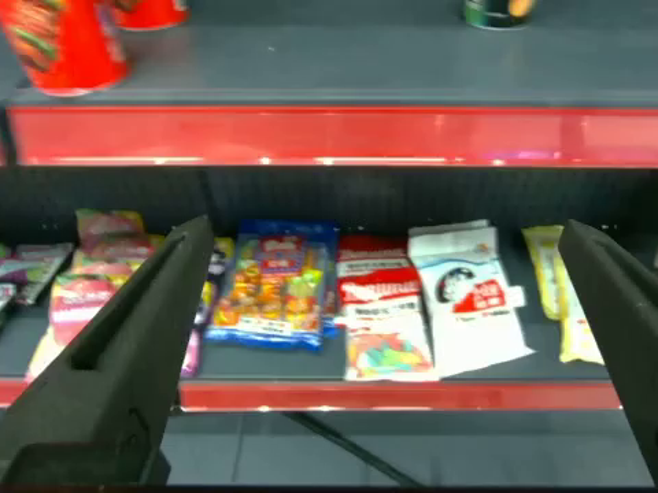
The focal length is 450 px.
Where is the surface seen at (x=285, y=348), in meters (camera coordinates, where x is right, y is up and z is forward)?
(-0.059, -0.143, 0.626)

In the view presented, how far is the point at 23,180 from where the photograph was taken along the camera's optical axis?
0.76m

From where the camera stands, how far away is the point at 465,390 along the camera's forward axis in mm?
596

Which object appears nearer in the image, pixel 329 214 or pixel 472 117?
pixel 472 117

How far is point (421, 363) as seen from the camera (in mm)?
602

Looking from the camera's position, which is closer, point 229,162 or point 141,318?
point 141,318

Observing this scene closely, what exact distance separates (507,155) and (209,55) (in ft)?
0.80

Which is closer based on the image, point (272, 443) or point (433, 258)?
point (433, 258)

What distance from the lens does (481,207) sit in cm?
74.4

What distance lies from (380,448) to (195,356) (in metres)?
0.48

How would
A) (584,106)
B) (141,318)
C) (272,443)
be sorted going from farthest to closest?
(272,443), (584,106), (141,318)

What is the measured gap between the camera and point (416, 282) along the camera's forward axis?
2.135 ft

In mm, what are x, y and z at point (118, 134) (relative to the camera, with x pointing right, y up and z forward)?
(-146, 77, 321)

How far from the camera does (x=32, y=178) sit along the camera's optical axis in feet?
2.49

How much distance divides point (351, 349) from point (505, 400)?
0.744 feet

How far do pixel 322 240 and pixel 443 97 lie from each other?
1.523 ft

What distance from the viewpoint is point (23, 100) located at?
32.7 centimetres

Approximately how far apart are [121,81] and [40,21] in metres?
0.06

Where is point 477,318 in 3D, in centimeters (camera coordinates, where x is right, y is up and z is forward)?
(21.2, -10.3, 62.0)

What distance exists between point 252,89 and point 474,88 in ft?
0.51

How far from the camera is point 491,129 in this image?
302 mm

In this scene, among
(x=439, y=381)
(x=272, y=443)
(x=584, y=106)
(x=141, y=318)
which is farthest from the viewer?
(x=272, y=443)

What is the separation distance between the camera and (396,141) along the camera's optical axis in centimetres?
31.0
